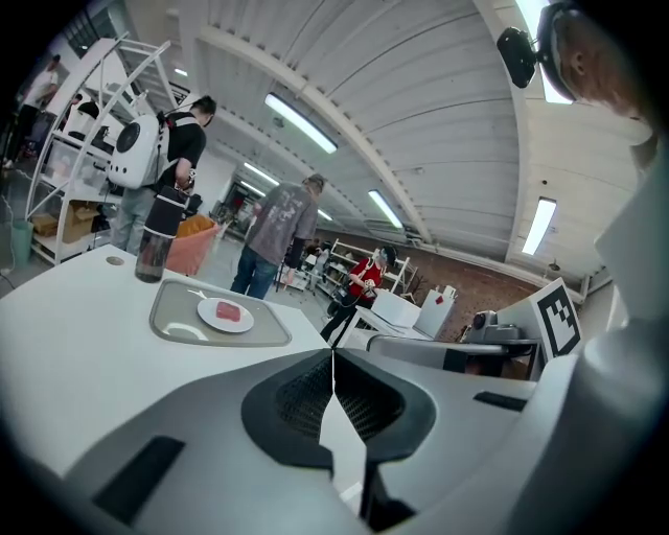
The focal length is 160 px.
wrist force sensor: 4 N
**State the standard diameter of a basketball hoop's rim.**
18 inches (about 46 cm)

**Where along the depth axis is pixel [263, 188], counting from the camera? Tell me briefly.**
4.86 meters, roughly.

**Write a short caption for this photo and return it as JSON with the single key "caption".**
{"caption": "Wide-angle view over a gripper toward a white table in a busy workshop"}

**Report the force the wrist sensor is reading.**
4 N

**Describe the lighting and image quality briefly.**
Bright overhead strip lights, fisheye distortion, dark corners

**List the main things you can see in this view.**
People, white table, tray, plate, bottle, shelves, gripper

